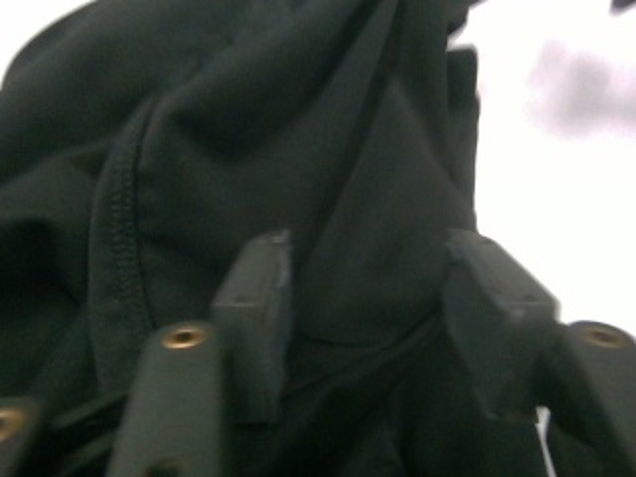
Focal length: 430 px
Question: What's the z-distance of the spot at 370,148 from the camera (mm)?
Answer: 145 mm

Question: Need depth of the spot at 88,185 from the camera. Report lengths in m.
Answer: 0.122 m

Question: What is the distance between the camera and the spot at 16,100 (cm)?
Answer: 12.9 cm

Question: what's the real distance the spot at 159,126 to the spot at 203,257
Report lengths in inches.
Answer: 1.5 in

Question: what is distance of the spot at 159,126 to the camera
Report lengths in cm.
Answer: 11.7 cm

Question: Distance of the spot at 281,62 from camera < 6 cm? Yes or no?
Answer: No

